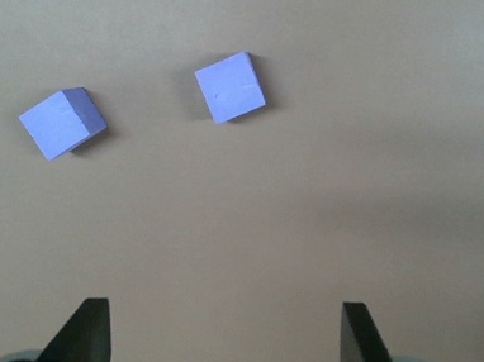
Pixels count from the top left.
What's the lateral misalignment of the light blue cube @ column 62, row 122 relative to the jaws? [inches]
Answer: 8.1 left
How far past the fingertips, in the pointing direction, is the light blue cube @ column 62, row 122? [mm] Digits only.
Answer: 386
